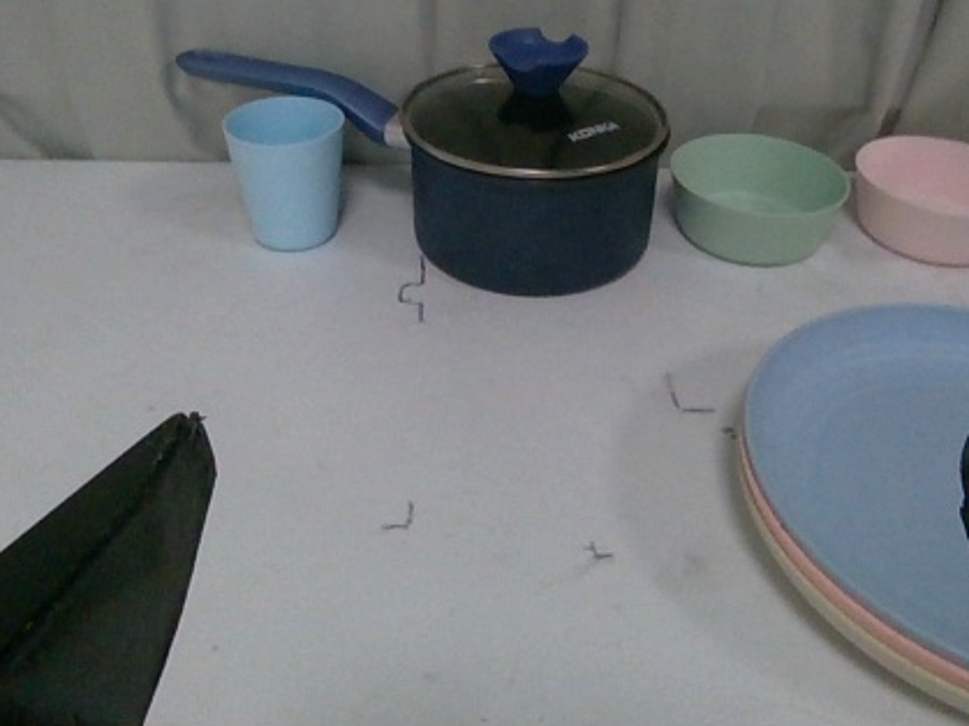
Which side of the fingers is the light blue plate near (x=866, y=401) on, and how far over?
right: 189 millimeters
The light blue plate: how far in front of the fingers, along the direction the hand points?
287 millimeters
